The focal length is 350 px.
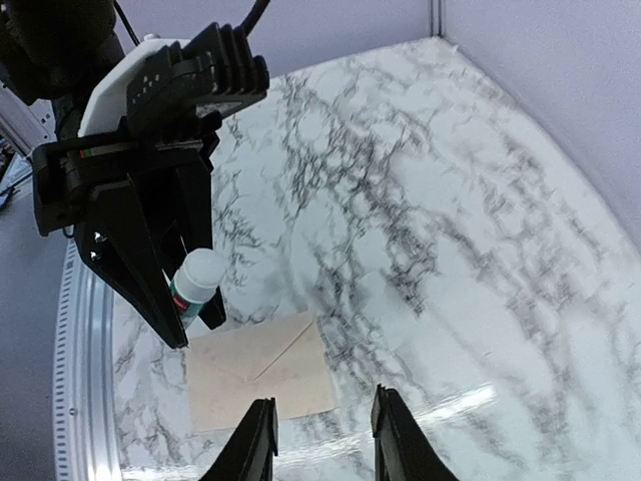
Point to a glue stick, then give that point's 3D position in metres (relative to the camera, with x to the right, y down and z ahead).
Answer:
[195,279], at (-0.050, 0.017, 0.142)

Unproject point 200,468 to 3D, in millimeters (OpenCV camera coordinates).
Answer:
(-118, 243, 297)

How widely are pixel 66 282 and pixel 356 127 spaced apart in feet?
1.78

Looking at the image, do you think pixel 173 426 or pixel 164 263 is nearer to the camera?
pixel 164 263

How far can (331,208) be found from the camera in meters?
0.45

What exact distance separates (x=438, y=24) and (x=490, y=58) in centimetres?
19.6

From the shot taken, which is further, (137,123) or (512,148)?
(512,148)

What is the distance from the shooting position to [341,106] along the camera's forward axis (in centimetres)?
56.1

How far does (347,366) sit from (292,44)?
637 millimetres

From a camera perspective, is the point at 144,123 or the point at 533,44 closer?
the point at 144,123

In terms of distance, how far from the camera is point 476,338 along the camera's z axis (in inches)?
12.60

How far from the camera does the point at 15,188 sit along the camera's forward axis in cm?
71.6

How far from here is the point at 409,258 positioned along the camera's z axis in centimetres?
38.6

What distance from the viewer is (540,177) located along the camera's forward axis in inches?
15.94

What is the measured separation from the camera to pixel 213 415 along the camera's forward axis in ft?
1.08

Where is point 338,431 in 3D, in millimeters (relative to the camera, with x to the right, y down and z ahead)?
(25, 187, 300)

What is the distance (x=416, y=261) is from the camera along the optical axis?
15.05 inches

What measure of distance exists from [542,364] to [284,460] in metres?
0.28
